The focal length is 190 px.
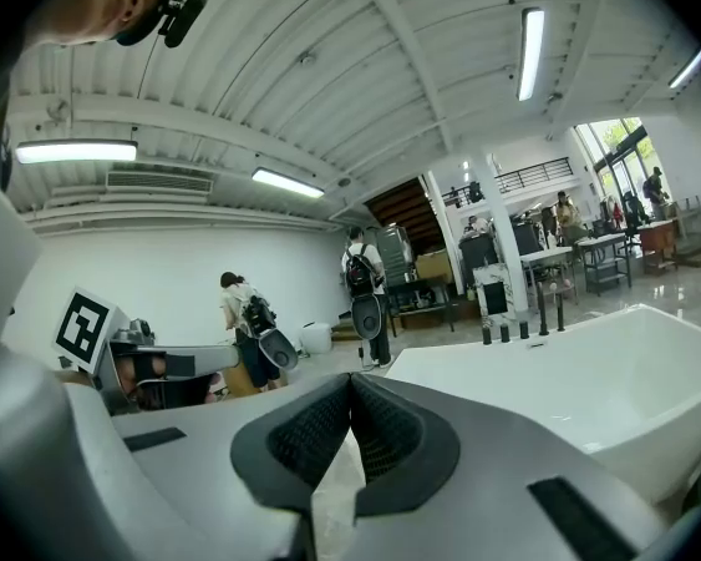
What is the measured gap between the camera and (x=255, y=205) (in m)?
3.136

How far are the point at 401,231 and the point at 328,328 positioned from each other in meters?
2.378

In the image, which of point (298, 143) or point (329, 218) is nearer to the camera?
point (298, 143)

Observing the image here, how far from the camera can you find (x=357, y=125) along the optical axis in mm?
1919

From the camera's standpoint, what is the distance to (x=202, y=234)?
7.825 feet

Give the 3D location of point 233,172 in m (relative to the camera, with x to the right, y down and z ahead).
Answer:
(-1.512, -1.392, 1.999)

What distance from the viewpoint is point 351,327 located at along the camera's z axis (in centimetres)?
389.0

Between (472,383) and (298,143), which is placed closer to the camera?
(472,383)

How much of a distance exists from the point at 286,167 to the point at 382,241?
2.233m

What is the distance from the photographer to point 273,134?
1.727 metres

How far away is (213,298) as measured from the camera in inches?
93.41

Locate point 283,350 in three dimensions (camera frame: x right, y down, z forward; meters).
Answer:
(-0.693, 0.723, 1.797)

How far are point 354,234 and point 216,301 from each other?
2189 mm

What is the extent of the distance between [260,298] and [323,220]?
287.3 cm

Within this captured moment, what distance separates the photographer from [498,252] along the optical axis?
2.694 m

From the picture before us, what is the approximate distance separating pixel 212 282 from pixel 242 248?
77.6 centimetres

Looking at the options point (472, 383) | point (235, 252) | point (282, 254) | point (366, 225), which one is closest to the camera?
point (472, 383)

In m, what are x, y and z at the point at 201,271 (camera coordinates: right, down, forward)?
(-2.161, -0.139, 2.296)

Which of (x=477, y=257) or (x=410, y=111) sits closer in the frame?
(x=410, y=111)

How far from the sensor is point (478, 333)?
83.99 inches

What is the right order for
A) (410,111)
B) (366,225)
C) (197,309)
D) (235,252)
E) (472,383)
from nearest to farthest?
(472,383), (410,111), (197,309), (235,252), (366,225)

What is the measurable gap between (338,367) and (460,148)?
3882 millimetres

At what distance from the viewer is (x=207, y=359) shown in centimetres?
15.1
